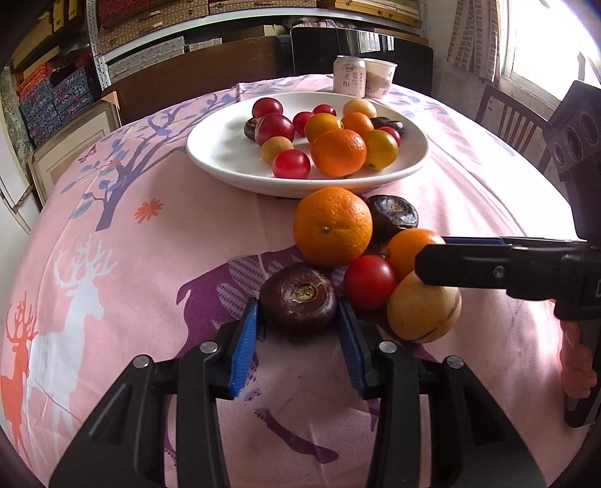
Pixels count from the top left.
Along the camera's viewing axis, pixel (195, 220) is 17.5cm out.
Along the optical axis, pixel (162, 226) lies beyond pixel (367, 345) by 9.1cm.
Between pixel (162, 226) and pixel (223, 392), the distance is 15.6cm.
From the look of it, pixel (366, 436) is 8.1cm from the camera.
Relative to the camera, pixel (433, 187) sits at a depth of 19.7cm.
